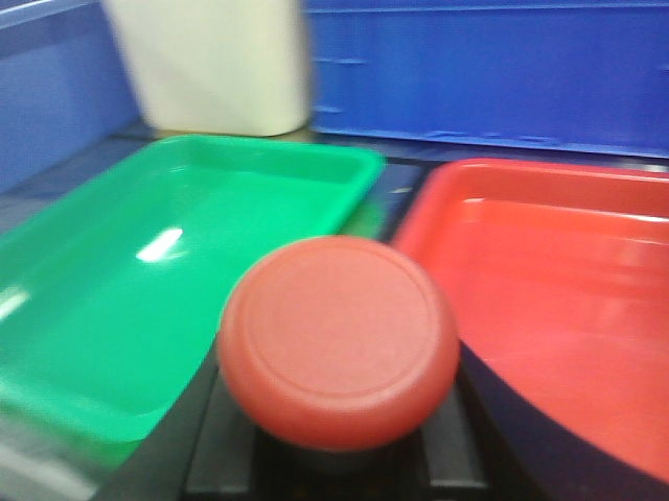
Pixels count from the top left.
Distance of the red tray at (x=564, y=283) from the lens?
Answer:
Estimated at 344 millimetres.
Of the spot at (x=301, y=332) and the green tray at (x=127, y=283), is the latter farther from the camera? True or false?
Answer:
true
Compute the depth of the red push button at (x=340, y=338) in camera coordinates.
Answer:
Depth: 76 millimetres.
Is the separation between the spot at (x=35, y=262) and the camera under 200 millimetres? True or false?
Answer:
false
Kindly provide the distance between the red tray at (x=564, y=283) and the spot at (x=618, y=213).
Answer:
They're about 96 millimetres apart.
